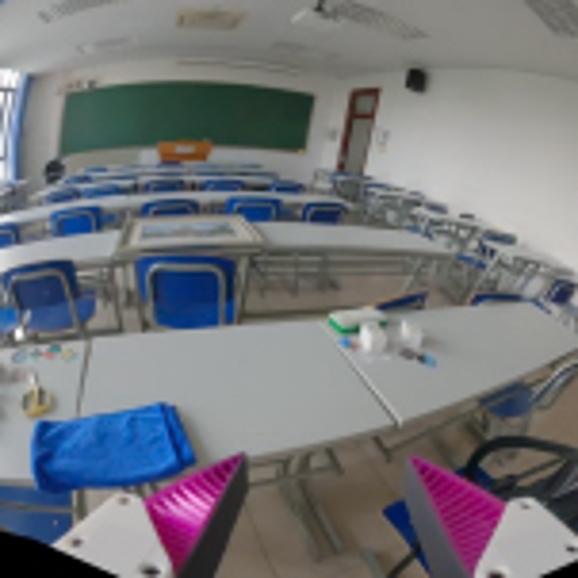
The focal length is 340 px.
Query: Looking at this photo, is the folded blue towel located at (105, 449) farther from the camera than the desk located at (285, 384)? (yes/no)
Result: No.
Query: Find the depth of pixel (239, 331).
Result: 82.1 centimetres.
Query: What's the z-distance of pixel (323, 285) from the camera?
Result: 303.3 centimetres.
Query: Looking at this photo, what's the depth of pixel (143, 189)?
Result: 279.8 centimetres.
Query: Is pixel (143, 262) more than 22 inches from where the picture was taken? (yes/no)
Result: Yes.
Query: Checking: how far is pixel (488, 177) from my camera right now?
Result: 377.1 centimetres.
